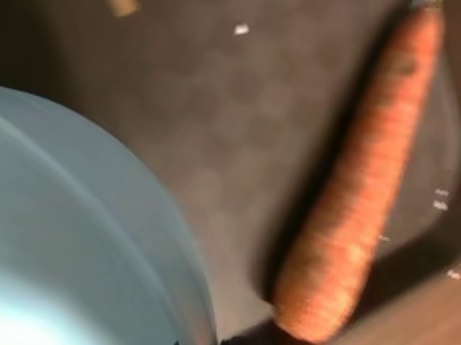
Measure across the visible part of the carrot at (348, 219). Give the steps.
Actual span ≈ 12.7 cm
Edge pixels: (296, 337), (440, 13)
Span in the image = √((440 - 296)² + (337 - 13)²) = 355 px
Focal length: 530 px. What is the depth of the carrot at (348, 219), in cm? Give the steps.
Distance = focal length · actual span / span in the image = 530 · 12.7 / 355 = 19.0 cm
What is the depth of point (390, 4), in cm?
19.7
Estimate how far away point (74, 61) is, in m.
0.163
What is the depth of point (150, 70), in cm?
17.1
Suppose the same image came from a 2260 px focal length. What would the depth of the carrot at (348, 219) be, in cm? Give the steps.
Distance = focal length · actual span / span in the image = 2260 · 12.7 / 355 = 80.9 cm
